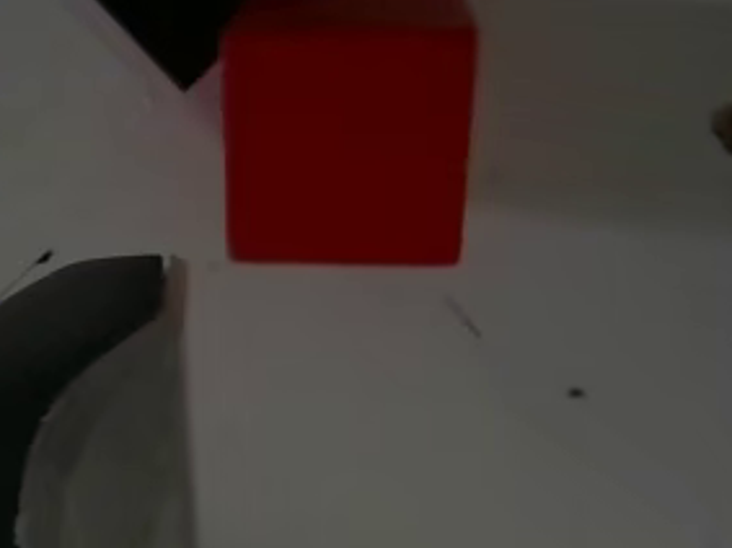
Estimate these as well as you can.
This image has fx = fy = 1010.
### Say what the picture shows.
A red block sits on a pale surface with a few dark marks, with a dark angular shape at the top left and a curved dark gripper finger at the lower left.

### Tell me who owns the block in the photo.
Can't tell from the photo

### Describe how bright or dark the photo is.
Dim and underexposed

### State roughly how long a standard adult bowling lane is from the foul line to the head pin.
It is about 18 metres (60 feet) long.

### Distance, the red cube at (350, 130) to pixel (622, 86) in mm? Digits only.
68

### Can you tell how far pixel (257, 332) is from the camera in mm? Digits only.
228

